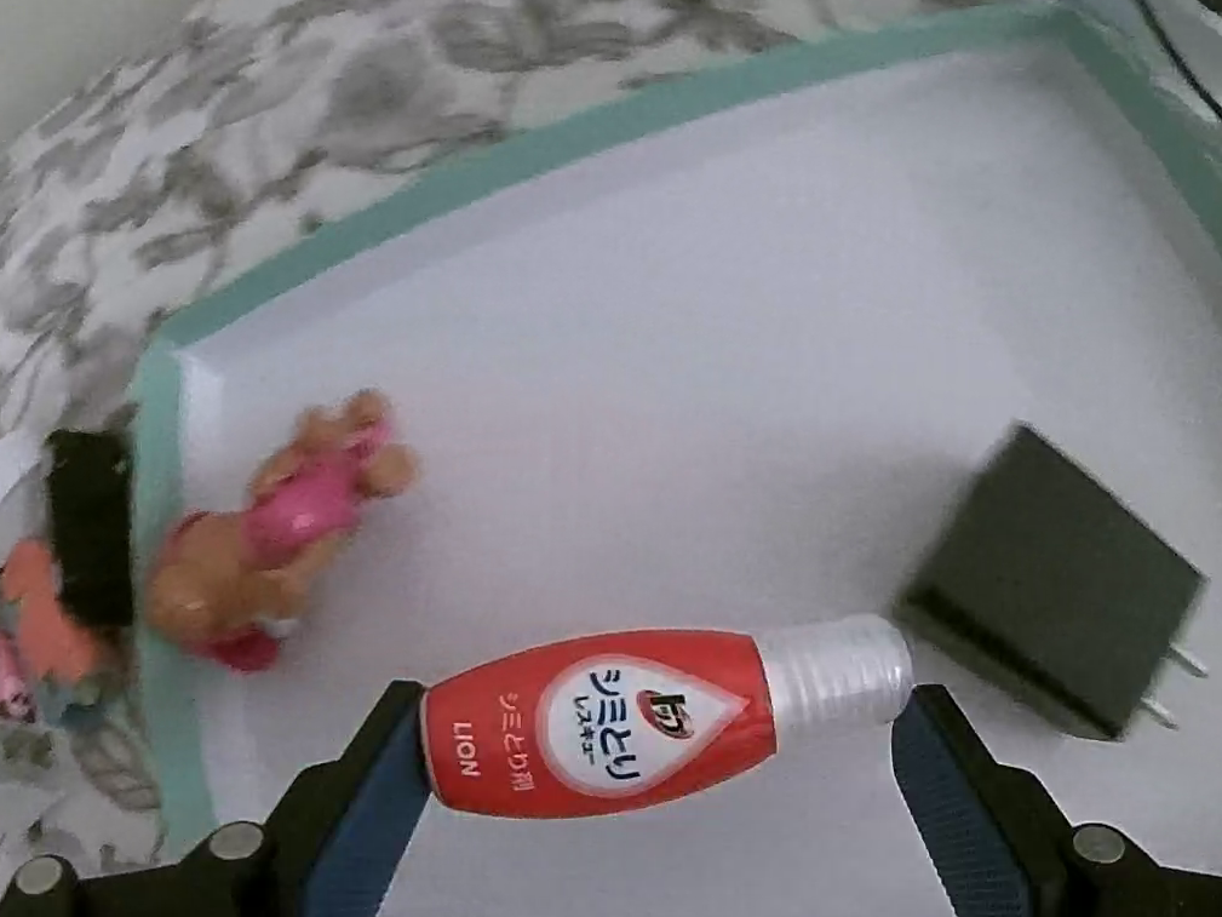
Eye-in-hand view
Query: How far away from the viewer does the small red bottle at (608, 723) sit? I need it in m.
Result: Estimated at 0.102 metres.
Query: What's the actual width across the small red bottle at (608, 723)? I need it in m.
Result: The small red bottle at (608, 723): about 0.025 metres.
